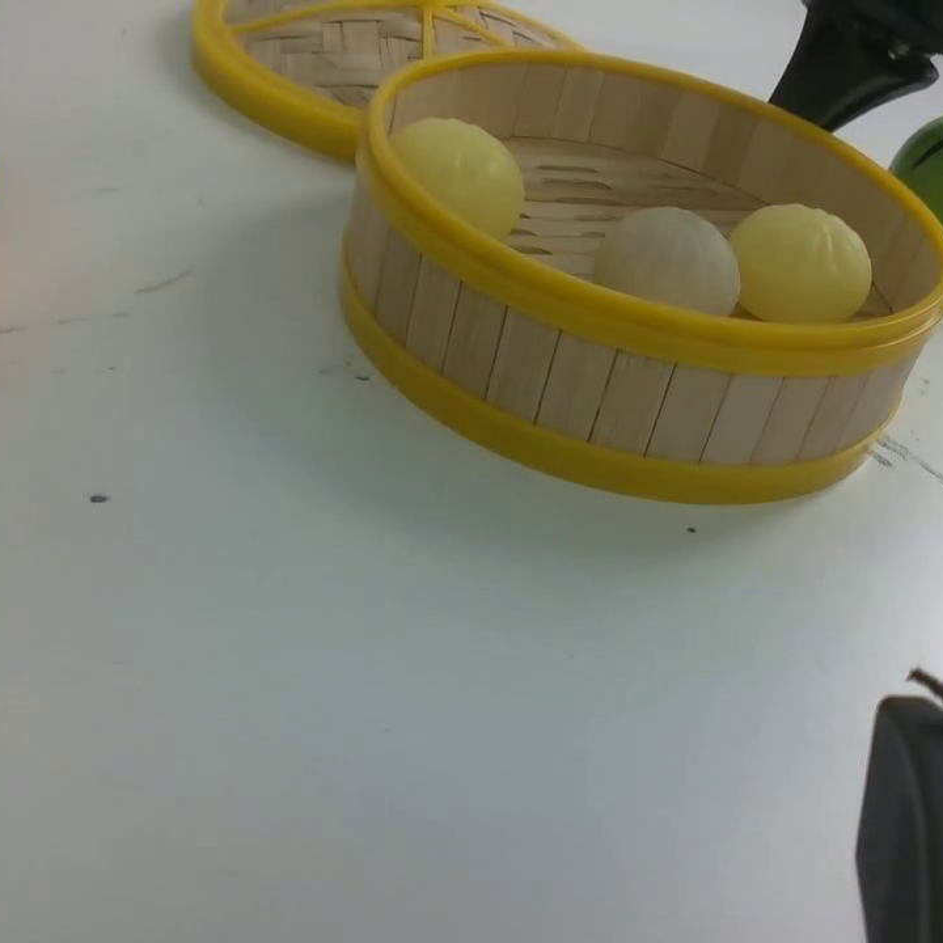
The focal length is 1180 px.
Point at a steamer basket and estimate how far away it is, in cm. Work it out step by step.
Location: (668, 404)
Endpoints: (354, 207), (917, 353)
Apparent size = sqrt((917 - 354)^2 + (353 - 207)^2) = 582 px
Actual size: about 19.5 cm
Distance from the camera = focal length * actual size / apparent size = 1180 * 19.5 / 582 = 39.5 cm
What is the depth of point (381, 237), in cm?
39.1
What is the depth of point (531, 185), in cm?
48.5
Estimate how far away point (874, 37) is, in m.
0.510
